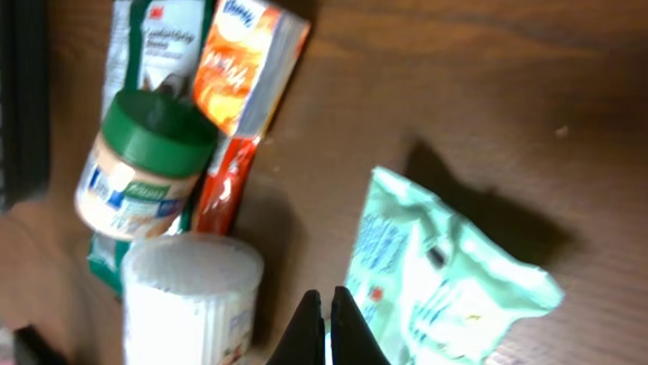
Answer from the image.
Pixel (x=636, y=288) is how far from the camera? No need to be exact. Answer in a sentence.
Pixel (x=636, y=288) appears at a camera distance of 13 cm.
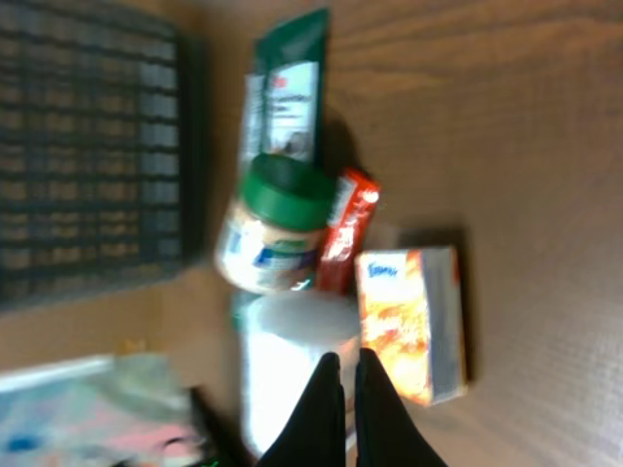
Pixel (x=151, y=129) is how far from the camera? No need to be exact. Answer in a sentence.
Pixel (x=151, y=129) appears at a camera distance of 53 cm.
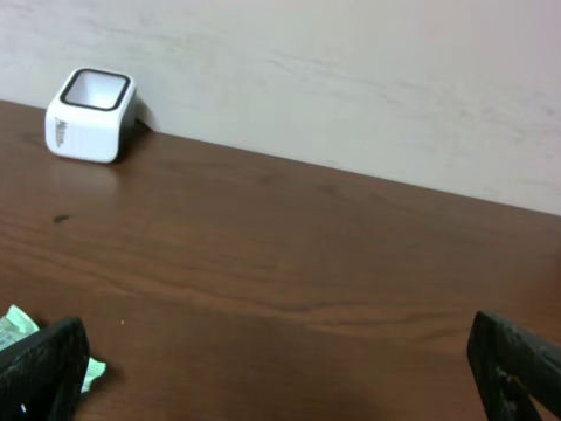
Pixel (x=242, y=105) is how far from the camera? No need to be exact. Answer in a sentence.
Pixel (x=242, y=105) appears at a camera distance of 58 cm.
